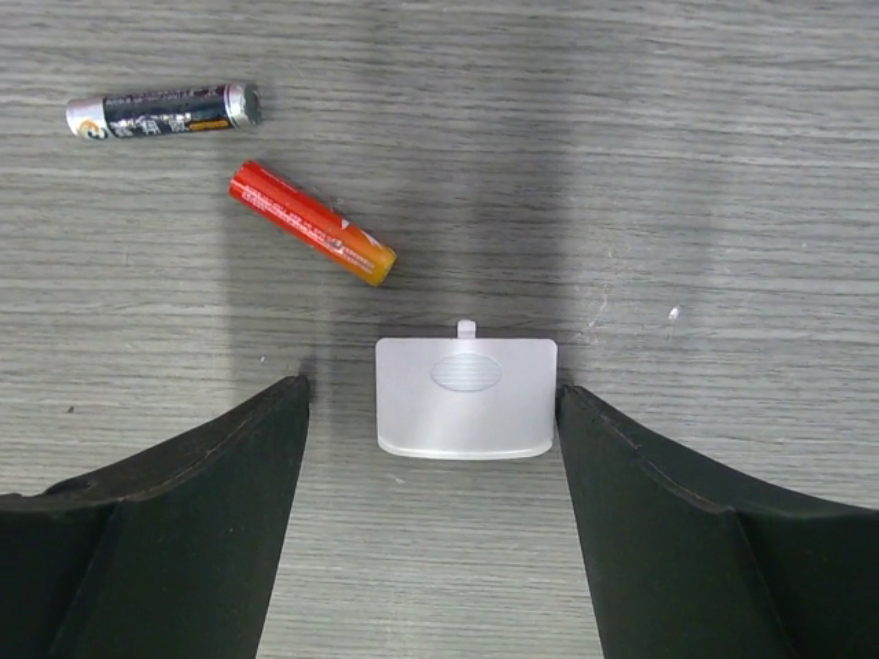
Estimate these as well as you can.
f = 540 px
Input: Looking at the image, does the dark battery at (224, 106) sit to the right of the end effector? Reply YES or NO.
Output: NO.
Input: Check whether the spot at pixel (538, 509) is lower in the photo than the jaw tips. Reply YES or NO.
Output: YES.
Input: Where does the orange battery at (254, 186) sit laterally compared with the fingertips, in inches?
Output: 1.6 in to the left.
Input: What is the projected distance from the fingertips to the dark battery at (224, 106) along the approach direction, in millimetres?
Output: About 34 mm.
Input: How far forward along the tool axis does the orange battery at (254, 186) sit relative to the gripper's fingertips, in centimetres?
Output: About 2.4 cm.
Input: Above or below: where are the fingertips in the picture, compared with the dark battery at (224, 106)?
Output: Below.
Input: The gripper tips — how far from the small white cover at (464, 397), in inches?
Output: About 0.4 in.
